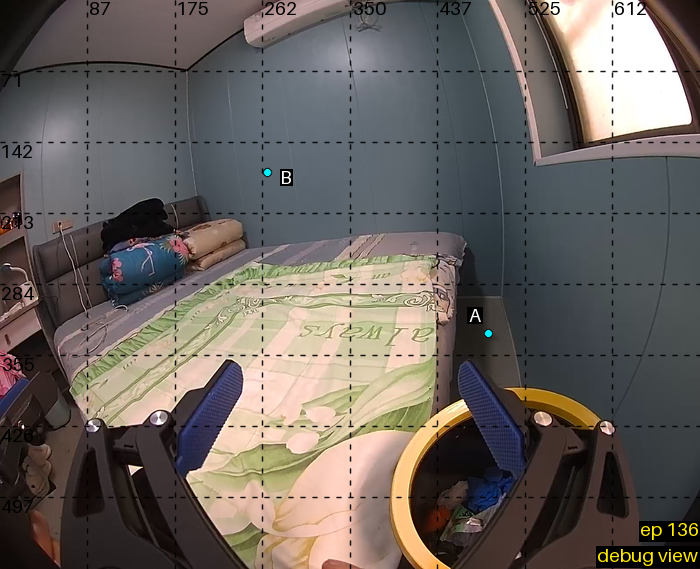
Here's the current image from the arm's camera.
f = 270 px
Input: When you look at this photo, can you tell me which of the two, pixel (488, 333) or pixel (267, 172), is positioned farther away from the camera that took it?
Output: Pixel (267, 172).
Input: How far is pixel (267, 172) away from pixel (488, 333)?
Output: 200 cm.
